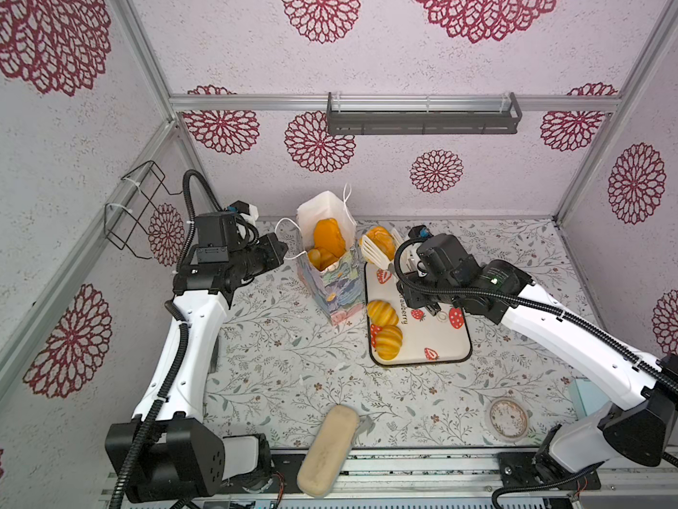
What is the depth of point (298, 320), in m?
1.000
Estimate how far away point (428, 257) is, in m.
0.559
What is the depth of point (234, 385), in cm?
88.3
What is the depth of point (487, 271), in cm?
52.6
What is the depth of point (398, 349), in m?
0.918
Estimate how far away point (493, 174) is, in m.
1.161
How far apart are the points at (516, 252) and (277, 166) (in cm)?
80.5
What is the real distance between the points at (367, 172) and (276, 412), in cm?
73.4
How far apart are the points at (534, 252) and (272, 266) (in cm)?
84.6
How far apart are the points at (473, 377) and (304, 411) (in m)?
0.418
